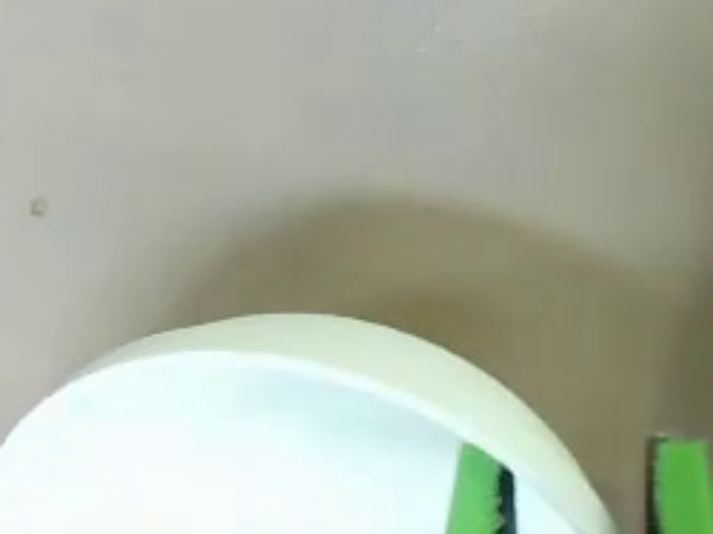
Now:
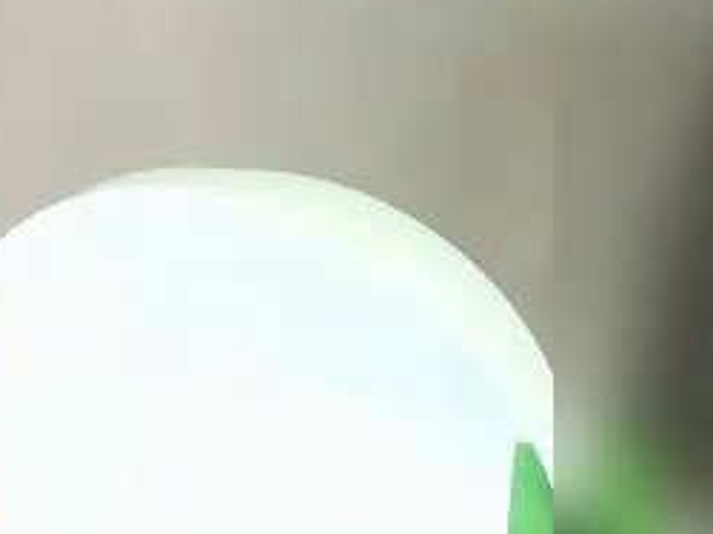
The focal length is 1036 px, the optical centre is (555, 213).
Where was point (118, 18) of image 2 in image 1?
out of view
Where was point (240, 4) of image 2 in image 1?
out of view
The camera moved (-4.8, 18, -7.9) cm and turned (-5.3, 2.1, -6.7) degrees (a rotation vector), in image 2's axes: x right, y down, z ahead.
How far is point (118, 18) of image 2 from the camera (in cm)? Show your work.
Match in image 1: out of view, so can't triangulate
Depth ≈ 32.5 cm
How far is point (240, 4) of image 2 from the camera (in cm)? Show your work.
Match in image 1: out of view, so can't triangulate
Depth ≈ 31.9 cm
